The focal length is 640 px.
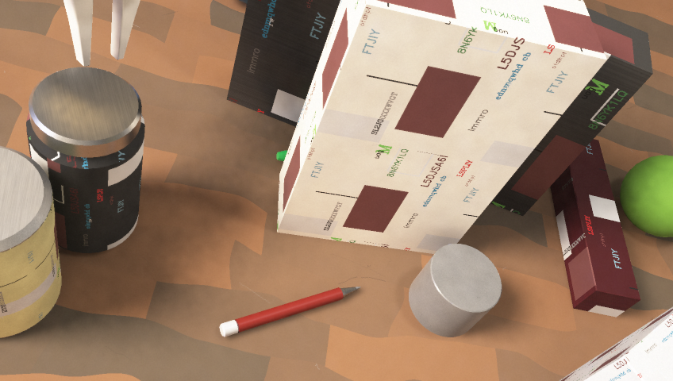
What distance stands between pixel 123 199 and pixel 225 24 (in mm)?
281

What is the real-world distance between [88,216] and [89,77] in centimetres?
9.0

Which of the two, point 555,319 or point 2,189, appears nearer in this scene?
point 2,189

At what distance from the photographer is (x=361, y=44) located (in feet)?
1.18

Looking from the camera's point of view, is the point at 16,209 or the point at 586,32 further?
the point at 586,32

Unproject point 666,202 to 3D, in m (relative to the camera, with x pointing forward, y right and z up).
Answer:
(0.584, 0.300, -0.010)

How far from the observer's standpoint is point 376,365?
47.0 cm

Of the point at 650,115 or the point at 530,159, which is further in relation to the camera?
the point at 650,115

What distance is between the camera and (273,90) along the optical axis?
0.56 meters

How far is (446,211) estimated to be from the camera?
1.621ft

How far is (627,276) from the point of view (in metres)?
0.55

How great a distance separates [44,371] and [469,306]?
0.29 meters

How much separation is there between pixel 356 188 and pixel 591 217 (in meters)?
0.24

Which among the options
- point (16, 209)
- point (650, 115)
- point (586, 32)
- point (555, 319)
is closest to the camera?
point (16, 209)

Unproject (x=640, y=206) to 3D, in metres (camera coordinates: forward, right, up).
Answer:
(0.599, 0.284, -0.015)

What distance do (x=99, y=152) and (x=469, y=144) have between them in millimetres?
234

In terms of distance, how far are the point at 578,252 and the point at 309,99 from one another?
0.918 ft

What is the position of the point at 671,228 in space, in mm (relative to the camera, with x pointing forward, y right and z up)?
(594, 310, -35)

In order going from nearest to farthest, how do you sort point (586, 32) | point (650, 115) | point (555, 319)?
point (586, 32) < point (555, 319) < point (650, 115)

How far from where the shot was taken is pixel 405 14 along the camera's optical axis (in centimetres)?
34.5

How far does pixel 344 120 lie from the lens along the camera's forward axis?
0.41 metres

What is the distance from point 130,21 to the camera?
42.5 cm

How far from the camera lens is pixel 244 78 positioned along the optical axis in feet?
1.83
